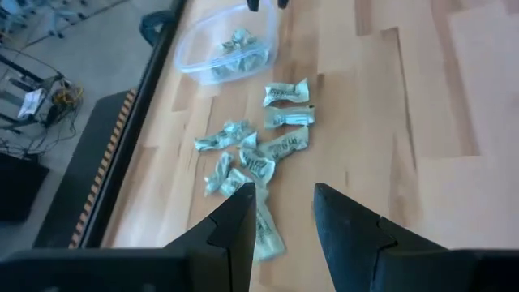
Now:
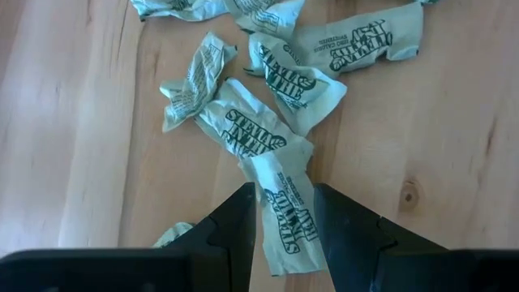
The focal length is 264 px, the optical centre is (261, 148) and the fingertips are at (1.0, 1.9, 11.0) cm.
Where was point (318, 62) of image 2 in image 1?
[268, 155]
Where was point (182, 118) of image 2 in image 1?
[212, 189]
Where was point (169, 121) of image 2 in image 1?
[207, 191]
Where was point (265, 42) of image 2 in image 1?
[244, 151]
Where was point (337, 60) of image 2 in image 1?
[275, 153]
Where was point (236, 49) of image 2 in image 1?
[234, 156]
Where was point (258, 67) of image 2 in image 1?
[243, 162]
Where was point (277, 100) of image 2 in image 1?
[252, 174]
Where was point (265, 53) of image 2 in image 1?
[244, 155]
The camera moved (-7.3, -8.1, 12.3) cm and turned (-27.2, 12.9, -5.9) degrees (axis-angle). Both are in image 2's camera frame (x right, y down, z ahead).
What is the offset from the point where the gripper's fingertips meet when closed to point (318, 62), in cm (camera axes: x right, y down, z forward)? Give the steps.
Same point in image 1: (268, 155)
Lens distortion: small
Corrected for the turn = (268, 155) rotated by (27.2, -12.9, 5.9) degrees = (211, 17)
Disparity in x = 211 - 318 = -107 px
Pixels from centre = 211 - 261 = -50 px
Depth = (focal length * move right - pixels from centre * move ahead) / disparity = (264 * (-7.3) - (-50) * 12.3) / (-107) = (-1927.2 - (-615)) / (-107) = -1312.2 / (-107) = 12.3 cm
Right of the camera = (x - centre x) * depth / focal length = (318 - 261) * 12.3 / 264 = 2.7 cm
Down from the camera = (y - centre y) * depth / focal length = (62 - 148) * 12.3 / 264 = -4.0 cm
From the fingertips = (right, down, depth) - fingertips = (2.7, -4.0, 12.3) - (1.0, 1.9, 11.0) = (1.7, -5.9, 1.3) cm
Would the fingertips close on that exact spot? no
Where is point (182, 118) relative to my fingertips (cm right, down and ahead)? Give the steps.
Same point in image 1: (212, 189)
Lens distortion: small
Corrected for the turn = (212, 189) rotated by (27.2, -12.9, 5.9) degrees = (144, 49)
Disparity in y = 49 - 118 = -69 px
Pixels from centre = 49 - 148 = -99 px
Depth = (focal length * move down - pixels from centre * move ahead) / disparity = (264 * (-8.1) - (-99) * 12.3) / (-69) = (-2138.4 - (-1217.7)) / (-69) = -920.7 / (-69) = 13.3 cm
Right of the camera = (x - centre x) * depth / focal length = (182 - 261) * 13.3 / 264 = -4.0 cm
Down from the camera = (y - centre y) * depth / focal length = (118 - 148) * 13.3 / 264 = -1.5 cm
From the fingertips = (right, down, depth) - fingertips = (-4.0, -1.5, 13.3) - (1.0, 1.9, 11.0) = (-5.0, -3.4, 2.3) cm
Would the fingertips close on that exact spot? no
